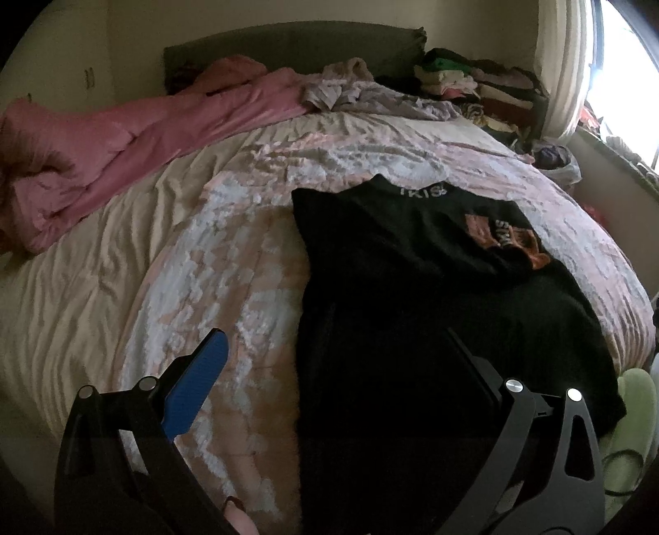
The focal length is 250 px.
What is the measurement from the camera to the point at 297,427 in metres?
0.164

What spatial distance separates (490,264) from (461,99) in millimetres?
1652

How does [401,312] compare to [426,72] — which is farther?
[426,72]

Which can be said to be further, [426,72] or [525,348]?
[426,72]

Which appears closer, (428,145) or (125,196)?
(125,196)

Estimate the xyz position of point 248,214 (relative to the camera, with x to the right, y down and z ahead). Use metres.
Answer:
(-0.113, -0.068, 0.341)

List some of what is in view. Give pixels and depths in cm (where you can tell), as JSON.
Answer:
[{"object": "pink blanket", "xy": [123, 136]}, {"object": "black garment", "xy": [412, 296], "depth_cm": 23.9}, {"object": "patterned quilt", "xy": [231, 263], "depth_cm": 28.7}]

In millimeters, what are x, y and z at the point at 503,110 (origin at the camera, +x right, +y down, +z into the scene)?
(1249, -1090, 1245)

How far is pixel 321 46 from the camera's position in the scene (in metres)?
1.372

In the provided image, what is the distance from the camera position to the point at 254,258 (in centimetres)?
29.0

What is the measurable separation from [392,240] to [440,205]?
0.144 meters

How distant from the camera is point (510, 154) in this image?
0.652m

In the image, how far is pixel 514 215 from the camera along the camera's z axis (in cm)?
33.6

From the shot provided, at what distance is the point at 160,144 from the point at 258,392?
75.5cm

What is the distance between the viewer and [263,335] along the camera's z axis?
0.214 metres

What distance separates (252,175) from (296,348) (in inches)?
14.65

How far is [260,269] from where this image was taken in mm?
276

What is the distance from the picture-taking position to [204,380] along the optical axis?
83 millimetres
